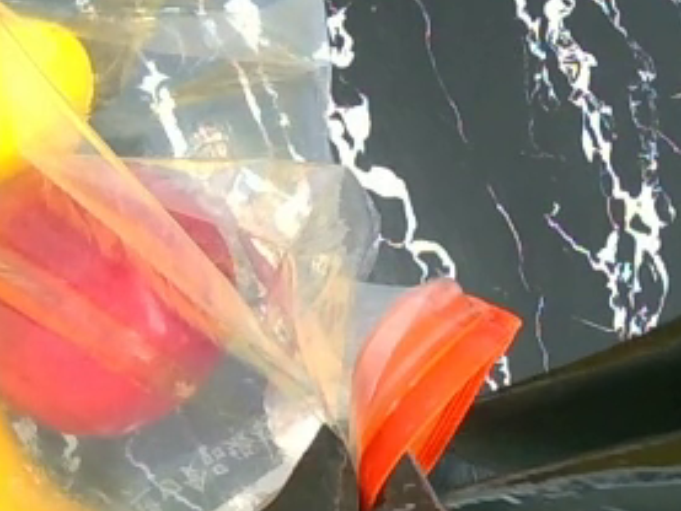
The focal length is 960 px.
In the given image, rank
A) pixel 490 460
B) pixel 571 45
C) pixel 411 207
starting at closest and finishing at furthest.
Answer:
pixel 490 460, pixel 411 207, pixel 571 45

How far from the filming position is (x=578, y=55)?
0.47 metres

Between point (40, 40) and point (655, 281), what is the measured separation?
1.123 feet

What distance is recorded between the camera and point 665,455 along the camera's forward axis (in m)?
0.19

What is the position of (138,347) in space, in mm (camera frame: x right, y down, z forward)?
(-51, 24, 244)

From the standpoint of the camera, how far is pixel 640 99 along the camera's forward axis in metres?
0.50

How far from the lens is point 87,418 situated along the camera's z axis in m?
0.25

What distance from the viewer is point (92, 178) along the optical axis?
259 mm

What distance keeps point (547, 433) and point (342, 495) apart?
126 mm

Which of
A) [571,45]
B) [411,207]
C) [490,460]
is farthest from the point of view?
[571,45]

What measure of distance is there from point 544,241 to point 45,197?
0.27 meters

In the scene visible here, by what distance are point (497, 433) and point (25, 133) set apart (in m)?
0.15

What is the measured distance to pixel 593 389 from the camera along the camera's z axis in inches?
8.64

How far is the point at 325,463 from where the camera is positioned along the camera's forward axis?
0.12 meters

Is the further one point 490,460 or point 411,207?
point 411,207

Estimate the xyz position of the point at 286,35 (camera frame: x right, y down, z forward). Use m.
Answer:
(-0.021, -0.085, 0.383)

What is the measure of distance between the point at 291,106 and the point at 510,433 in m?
0.19

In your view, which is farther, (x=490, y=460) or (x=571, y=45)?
(x=571, y=45)

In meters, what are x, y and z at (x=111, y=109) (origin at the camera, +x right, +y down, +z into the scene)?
(-0.077, -0.049, 0.333)

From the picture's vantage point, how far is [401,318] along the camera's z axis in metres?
0.13

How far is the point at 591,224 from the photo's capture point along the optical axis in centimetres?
47.7

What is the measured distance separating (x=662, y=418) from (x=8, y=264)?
0.17 m
